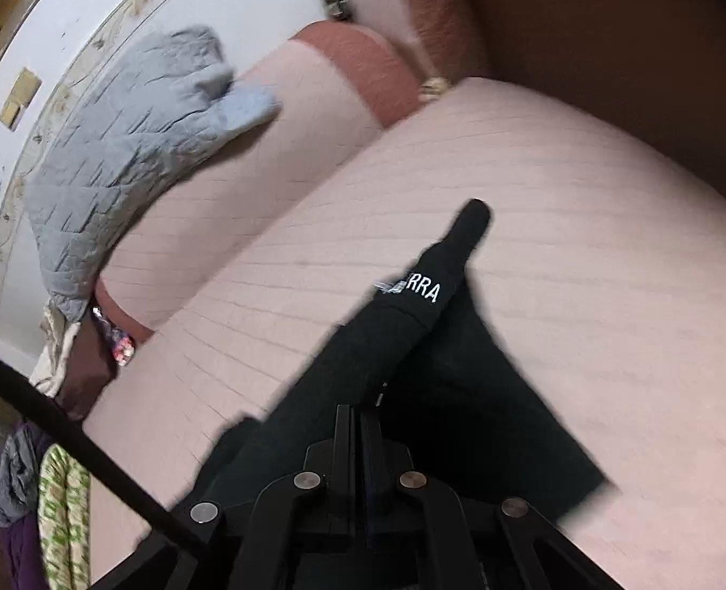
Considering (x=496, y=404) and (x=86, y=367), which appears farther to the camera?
(x=86, y=367)

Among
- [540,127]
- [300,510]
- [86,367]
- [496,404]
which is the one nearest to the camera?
[300,510]

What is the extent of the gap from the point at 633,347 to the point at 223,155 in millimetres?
619

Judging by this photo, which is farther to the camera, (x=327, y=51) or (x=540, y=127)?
(x=327, y=51)

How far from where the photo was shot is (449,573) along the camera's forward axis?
43mm

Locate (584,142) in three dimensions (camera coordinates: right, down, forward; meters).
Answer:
(0.249, -0.178, 0.283)

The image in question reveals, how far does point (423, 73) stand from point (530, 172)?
335 millimetres

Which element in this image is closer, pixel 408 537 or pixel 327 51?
pixel 408 537

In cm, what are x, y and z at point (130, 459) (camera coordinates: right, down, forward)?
(-42.5, 29.2, 43.7)

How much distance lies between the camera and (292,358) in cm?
33.8

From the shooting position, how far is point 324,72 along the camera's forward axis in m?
0.485

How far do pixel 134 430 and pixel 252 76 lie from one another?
70.6 centimetres

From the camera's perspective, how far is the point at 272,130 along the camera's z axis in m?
0.506

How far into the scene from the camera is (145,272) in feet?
1.901

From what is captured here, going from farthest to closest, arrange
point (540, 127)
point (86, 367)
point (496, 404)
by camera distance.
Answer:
point (86, 367), point (540, 127), point (496, 404)

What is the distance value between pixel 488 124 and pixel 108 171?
63.2cm

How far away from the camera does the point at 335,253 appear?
397 mm

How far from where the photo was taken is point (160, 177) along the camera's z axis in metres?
0.495

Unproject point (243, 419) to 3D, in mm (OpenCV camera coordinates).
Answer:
(-130, 134, 323)

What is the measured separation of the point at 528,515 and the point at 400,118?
0.588m

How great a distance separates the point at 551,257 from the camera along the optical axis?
244mm

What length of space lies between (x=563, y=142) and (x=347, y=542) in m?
0.407

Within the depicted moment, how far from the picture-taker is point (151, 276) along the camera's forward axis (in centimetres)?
58.6
